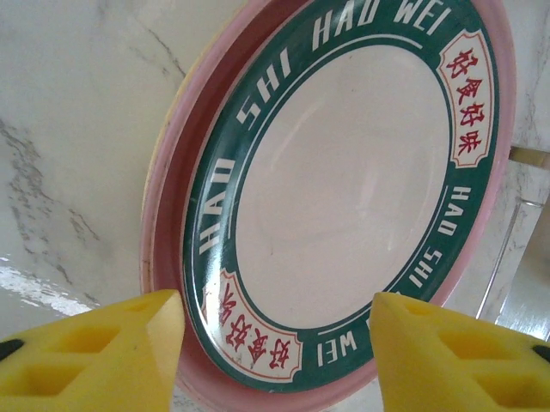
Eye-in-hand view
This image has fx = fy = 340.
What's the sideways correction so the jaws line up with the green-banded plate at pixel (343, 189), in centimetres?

3.0cm to the right

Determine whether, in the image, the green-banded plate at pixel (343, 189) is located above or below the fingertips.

above

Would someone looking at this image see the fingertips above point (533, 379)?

yes

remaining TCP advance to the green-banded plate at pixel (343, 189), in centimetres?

7.3cm

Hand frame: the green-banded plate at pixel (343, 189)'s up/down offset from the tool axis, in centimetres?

0.1cm up

